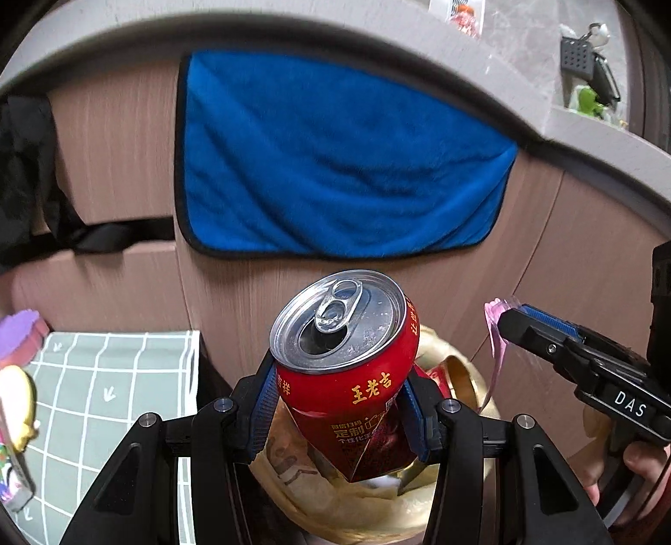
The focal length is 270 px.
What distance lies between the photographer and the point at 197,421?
63 mm

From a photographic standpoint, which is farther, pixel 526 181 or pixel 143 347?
pixel 526 181

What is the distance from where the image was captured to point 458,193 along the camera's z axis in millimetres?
255

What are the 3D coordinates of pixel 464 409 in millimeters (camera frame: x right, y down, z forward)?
(42, 44, 70)

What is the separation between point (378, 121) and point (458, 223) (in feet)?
0.488

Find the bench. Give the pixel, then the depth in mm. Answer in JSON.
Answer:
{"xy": [120, 381], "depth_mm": 163}

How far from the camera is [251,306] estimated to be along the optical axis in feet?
0.832

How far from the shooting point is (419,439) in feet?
0.215

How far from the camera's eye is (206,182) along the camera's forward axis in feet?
0.554

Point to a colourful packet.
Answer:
(4,467)

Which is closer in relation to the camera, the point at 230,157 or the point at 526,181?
the point at 230,157

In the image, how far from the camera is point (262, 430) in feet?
0.242

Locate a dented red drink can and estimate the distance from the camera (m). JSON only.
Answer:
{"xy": [348, 359], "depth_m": 0.075}

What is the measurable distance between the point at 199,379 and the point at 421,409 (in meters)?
0.203

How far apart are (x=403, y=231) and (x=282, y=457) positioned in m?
0.228

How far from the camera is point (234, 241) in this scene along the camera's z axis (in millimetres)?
201

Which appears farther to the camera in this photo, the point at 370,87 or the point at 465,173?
the point at 465,173

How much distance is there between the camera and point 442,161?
229mm

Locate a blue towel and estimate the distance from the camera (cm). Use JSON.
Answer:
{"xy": [335, 157], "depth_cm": 19.5}

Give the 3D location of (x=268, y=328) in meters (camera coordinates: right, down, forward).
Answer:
(-0.072, 0.061, 0.276)

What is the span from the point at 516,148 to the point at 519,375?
31.9 cm
